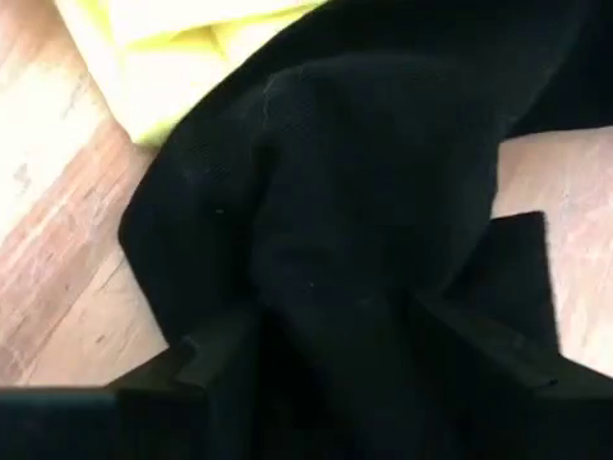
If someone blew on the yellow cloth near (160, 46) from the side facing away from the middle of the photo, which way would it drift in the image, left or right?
Right.
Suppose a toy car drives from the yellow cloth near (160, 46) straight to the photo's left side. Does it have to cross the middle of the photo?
No.
